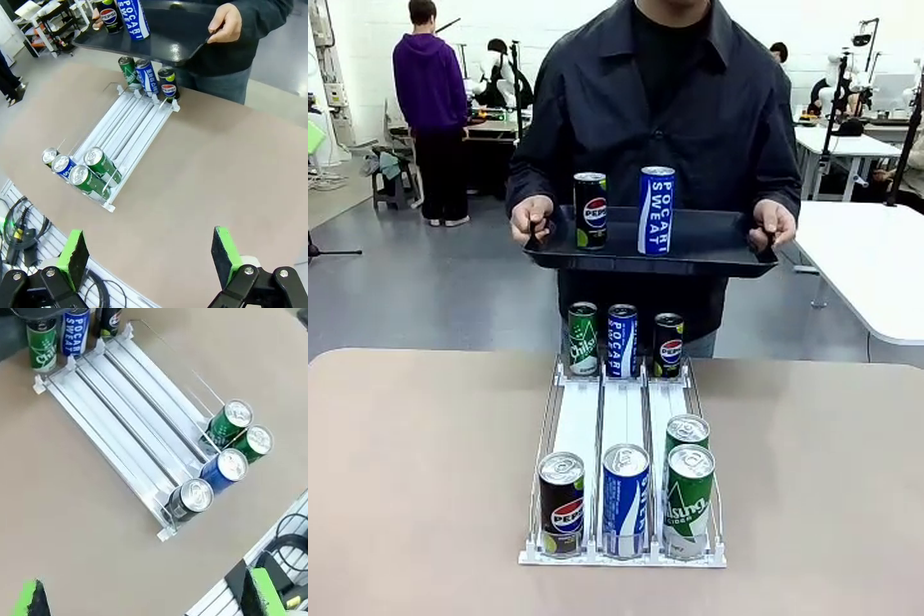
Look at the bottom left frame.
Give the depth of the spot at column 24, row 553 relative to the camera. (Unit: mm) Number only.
562
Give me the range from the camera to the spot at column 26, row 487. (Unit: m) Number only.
0.597
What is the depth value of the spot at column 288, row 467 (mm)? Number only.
750
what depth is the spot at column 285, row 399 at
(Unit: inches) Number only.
31.8
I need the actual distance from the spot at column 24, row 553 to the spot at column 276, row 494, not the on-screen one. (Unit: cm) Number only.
50.6
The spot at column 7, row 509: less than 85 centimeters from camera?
yes
